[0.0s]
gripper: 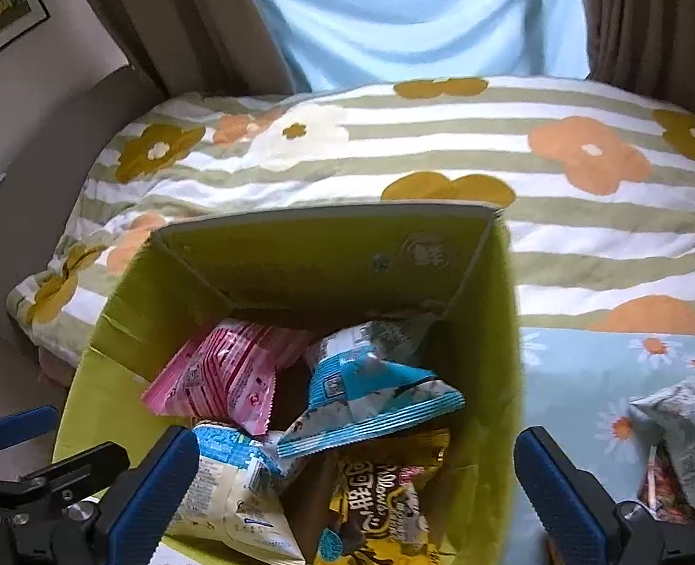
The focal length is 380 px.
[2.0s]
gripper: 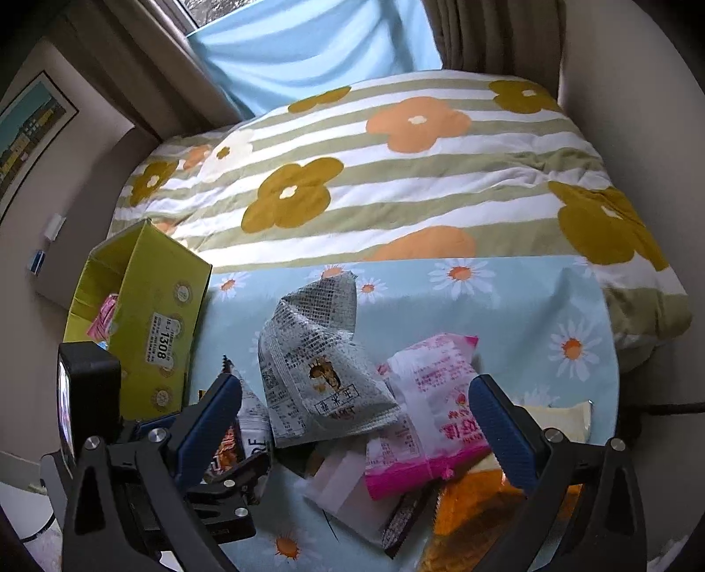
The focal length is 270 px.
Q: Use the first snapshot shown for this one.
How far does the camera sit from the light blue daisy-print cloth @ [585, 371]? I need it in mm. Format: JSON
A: {"result_mm": 263}
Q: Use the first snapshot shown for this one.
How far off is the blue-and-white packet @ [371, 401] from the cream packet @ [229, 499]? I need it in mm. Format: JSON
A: {"result_mm": 106}
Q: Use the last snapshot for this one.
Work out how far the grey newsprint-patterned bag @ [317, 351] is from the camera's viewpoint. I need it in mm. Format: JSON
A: {"result_mm": 171}
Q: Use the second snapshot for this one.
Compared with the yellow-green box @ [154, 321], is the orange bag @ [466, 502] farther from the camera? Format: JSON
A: {"result": false}
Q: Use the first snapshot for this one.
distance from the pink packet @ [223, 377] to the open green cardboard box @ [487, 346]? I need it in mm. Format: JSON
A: {"result_mm": 184}
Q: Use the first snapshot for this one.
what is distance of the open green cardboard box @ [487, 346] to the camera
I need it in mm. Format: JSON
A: {"result_mm": 214}
